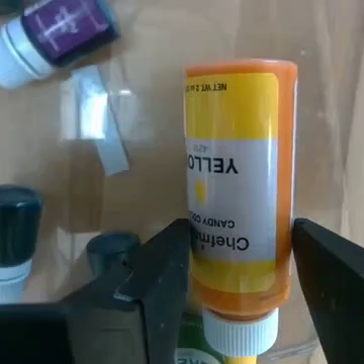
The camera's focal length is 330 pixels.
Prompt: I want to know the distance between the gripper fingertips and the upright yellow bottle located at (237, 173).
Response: 3 cm

